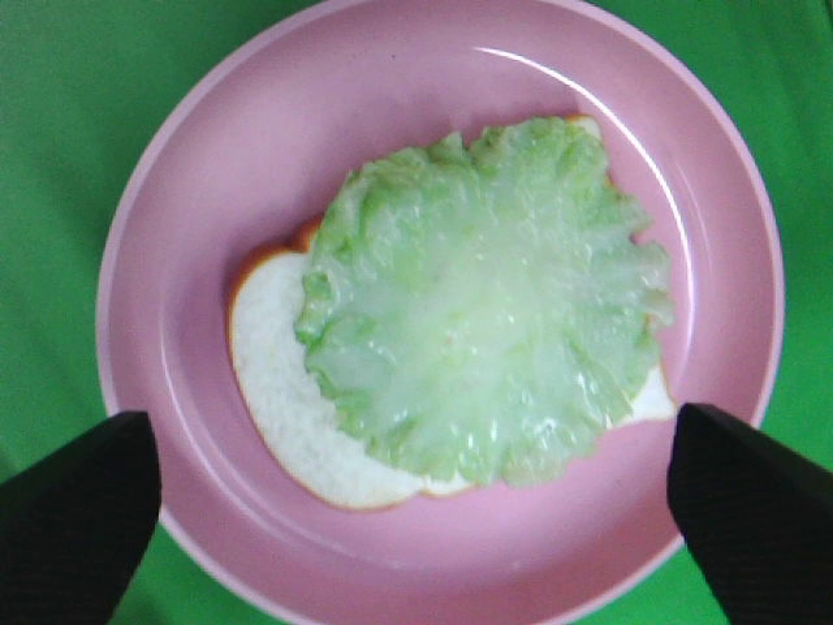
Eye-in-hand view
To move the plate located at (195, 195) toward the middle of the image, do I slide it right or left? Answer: right
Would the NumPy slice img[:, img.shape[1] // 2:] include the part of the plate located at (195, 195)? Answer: no
